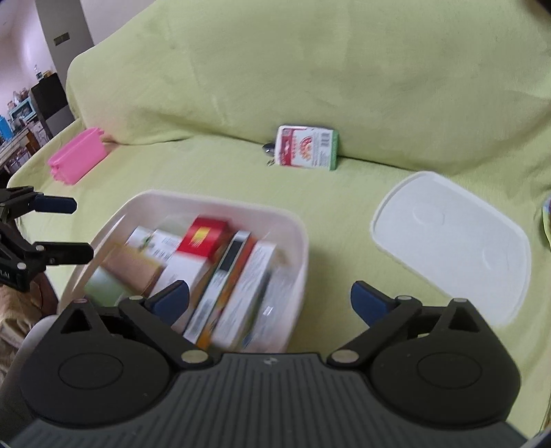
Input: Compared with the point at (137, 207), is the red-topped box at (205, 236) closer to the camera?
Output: yes
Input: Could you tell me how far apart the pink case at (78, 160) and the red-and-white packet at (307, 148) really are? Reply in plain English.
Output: Around 32.0 in.
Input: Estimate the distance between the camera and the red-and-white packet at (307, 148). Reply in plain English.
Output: Around 19.5 in.
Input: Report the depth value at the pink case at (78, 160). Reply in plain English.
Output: Roughly 28.8 in.
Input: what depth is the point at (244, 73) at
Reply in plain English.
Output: 18.6 in or so.
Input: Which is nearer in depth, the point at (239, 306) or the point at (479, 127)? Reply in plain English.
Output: Closer: the point at (239, 306)
